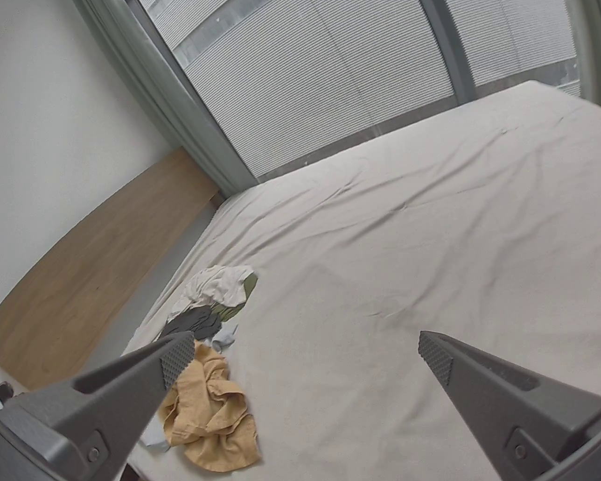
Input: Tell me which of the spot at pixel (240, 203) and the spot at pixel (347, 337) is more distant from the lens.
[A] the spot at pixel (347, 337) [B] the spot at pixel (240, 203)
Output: B
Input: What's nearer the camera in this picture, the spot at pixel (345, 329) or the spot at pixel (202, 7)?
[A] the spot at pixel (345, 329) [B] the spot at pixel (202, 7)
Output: A
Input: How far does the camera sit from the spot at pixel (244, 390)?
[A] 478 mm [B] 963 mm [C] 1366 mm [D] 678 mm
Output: A
